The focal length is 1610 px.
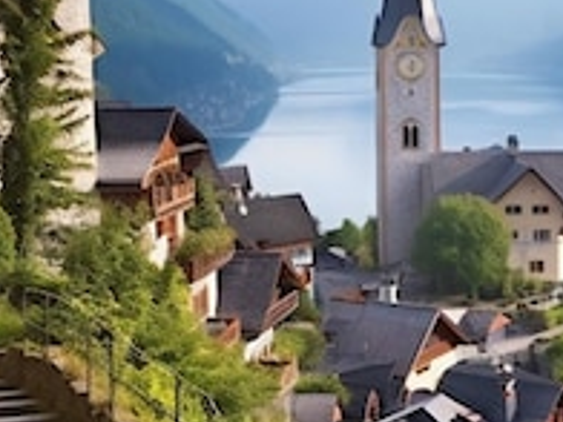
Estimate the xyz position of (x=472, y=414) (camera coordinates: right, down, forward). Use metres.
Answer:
(4.94, 5.27, 41.44)

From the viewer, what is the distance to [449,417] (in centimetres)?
3995

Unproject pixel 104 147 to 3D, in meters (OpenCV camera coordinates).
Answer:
(-3.49, -1.24, 31.97)

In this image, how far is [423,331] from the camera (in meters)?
50.4

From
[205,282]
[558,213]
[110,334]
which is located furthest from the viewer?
[558,213]

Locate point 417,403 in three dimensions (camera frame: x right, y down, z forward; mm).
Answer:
(3520, 4965, 41378)

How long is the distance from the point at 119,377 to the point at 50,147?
11520mm

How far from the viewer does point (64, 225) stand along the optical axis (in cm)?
2356

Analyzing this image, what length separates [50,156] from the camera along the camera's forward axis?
2179 cm

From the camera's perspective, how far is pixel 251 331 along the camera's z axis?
116 feet

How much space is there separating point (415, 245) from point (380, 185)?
1022 cm

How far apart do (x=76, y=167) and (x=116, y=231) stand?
64.0 inches

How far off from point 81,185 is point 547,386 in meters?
20.2

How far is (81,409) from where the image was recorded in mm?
10623

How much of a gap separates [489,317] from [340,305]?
752 centimetres

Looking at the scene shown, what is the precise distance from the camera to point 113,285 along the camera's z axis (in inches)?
775

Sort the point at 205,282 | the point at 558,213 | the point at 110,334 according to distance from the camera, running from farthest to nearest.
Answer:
the point at 558,213 → the point at 205,282 → the point at 110,334

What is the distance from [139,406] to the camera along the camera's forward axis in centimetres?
1039

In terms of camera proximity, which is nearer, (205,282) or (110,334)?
(110,334)

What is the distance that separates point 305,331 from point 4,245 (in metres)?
27.1

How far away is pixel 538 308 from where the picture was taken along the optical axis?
62601 mm
